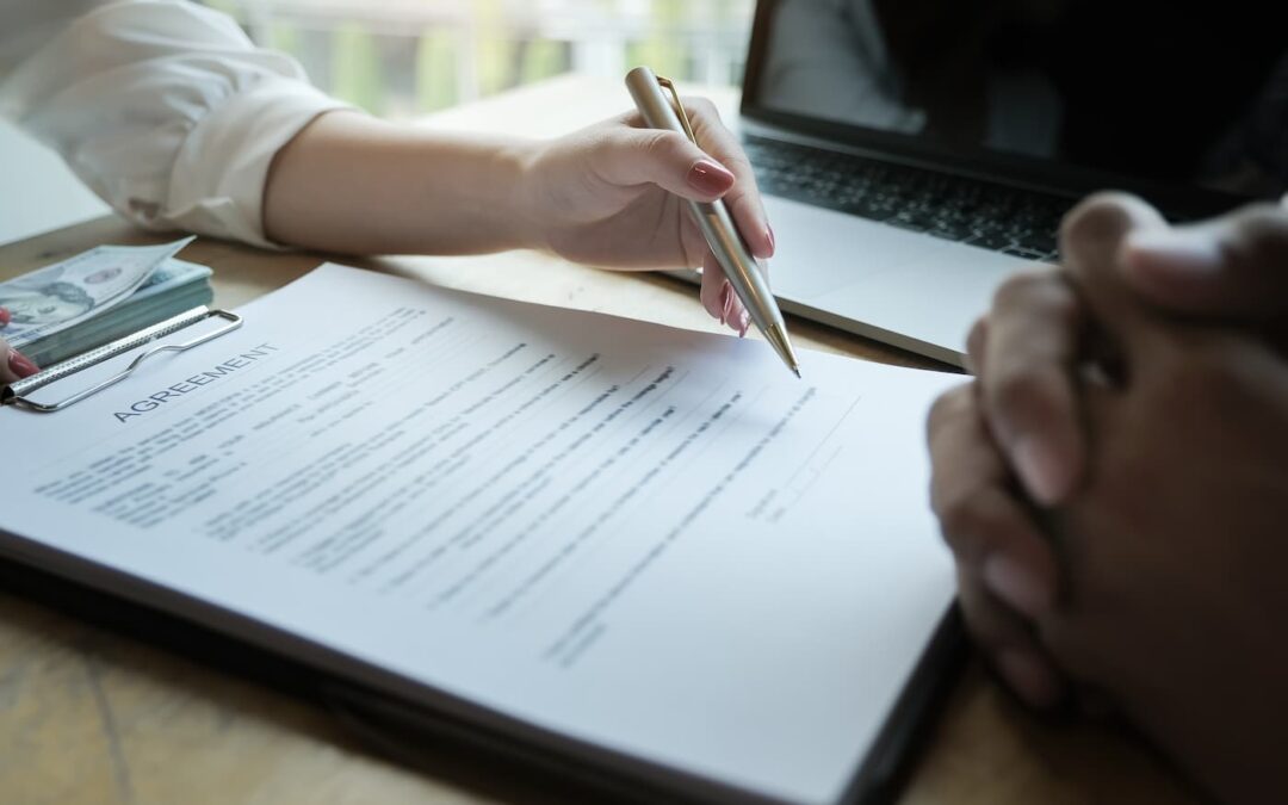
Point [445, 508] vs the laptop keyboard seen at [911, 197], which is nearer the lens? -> Point [445, 508].
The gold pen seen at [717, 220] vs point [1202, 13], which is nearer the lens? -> The gold pen seen at [717, 220].
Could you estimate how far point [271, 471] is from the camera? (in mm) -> The depth is 409 millimeters.
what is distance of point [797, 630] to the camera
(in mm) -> 349 millimeters or so.
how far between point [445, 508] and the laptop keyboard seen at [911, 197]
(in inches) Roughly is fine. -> Around 14 inches.
